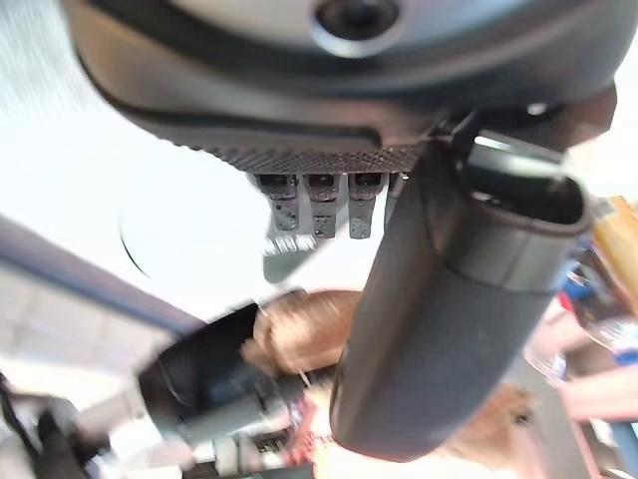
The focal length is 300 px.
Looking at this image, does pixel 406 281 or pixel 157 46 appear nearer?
pixel 157 46

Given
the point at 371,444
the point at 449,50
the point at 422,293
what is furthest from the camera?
the point at 371,444

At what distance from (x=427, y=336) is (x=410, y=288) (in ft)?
0.039

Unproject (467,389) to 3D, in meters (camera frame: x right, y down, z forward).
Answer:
(0.033, 0.034, 0.076)

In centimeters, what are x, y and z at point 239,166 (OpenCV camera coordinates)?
(-2.6, -2.4, 8.3)

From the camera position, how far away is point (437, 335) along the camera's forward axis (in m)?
0.067

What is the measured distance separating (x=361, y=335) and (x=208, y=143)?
63 mm

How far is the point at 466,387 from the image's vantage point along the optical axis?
2.97 inches

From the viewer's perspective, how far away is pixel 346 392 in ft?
0.323

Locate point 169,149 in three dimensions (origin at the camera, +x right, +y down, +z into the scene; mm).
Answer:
(-149, -94, 278)

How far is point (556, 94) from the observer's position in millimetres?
48

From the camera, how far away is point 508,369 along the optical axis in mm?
75

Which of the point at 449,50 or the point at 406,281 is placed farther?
the point at 406,281

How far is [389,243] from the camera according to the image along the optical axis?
7.6 cm

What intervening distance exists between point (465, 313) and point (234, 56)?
0.061 meters

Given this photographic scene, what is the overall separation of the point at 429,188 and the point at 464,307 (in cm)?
2.5

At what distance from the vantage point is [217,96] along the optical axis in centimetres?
5.2

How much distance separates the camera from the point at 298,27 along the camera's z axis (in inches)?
1.66

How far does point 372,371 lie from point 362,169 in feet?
0.179

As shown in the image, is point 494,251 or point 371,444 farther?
point 371,444

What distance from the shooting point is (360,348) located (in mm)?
87

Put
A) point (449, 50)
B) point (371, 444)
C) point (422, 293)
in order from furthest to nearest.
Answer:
point (371, 444)
point (422, 293)
point (449, 50)
